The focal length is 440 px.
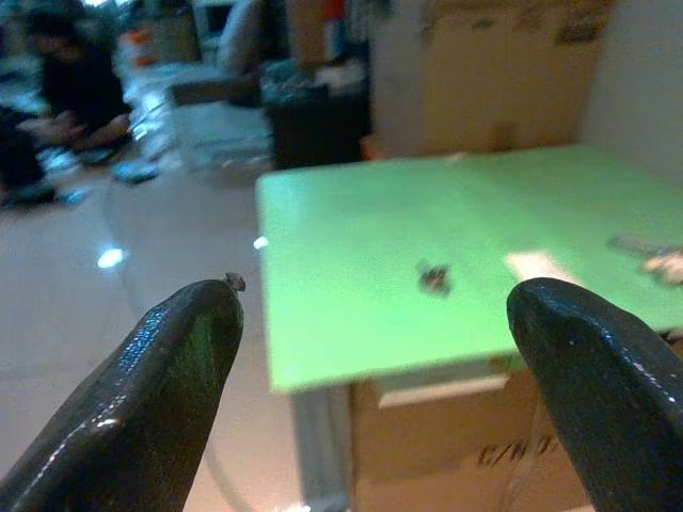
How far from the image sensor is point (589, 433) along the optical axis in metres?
0.07

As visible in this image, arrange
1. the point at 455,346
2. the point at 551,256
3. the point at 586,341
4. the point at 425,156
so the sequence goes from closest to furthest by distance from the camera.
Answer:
1. the point at 586,341
2. the point at 455,346
3. the point at 551,256
4. the point at 425,156

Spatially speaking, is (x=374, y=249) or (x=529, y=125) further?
(x=529, y=125)

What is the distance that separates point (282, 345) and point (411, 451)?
0.954ft

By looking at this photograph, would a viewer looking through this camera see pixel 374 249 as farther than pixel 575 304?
Yes

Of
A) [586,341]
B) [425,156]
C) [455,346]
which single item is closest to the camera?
[586,341]

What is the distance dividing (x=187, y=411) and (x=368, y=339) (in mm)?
319

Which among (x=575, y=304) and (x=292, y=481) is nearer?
(x=575, y=304)

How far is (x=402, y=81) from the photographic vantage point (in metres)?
0.81

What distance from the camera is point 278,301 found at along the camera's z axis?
0.44 m

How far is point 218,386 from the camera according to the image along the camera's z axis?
0.287 feet

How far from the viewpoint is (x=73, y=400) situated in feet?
0.20

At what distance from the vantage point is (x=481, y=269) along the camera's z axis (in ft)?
1.54

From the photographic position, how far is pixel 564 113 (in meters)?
0.82

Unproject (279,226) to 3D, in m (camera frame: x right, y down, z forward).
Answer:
(-0.088, -0.041, 0.568)

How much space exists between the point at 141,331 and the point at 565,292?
0.08 m

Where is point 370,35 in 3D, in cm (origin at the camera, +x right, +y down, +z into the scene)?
(5.4, -48.8, 94.0)

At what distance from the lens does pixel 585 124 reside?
0.82m

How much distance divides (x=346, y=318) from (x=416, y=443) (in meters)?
0.25

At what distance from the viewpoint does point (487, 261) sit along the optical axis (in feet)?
1.58

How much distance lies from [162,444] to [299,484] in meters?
0.86

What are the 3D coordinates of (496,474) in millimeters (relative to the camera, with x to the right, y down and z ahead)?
(228, 327, 650)

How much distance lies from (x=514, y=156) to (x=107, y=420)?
83.3 cm
